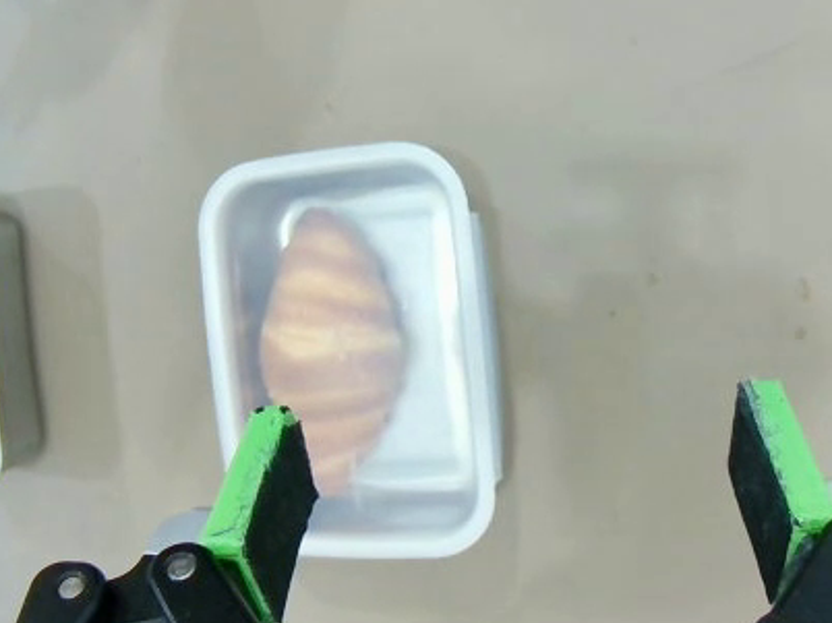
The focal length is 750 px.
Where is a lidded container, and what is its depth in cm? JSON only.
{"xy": [354, 350], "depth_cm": 36.0}
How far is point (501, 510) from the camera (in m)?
0.384
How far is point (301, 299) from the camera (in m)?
0.366
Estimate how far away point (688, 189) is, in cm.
37.1
